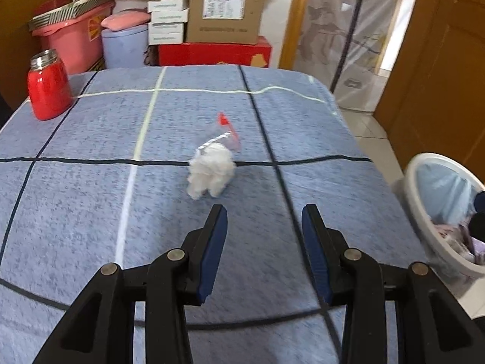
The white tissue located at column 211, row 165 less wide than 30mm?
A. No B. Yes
A. No

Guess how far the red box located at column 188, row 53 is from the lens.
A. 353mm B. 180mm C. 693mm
C. 693mm

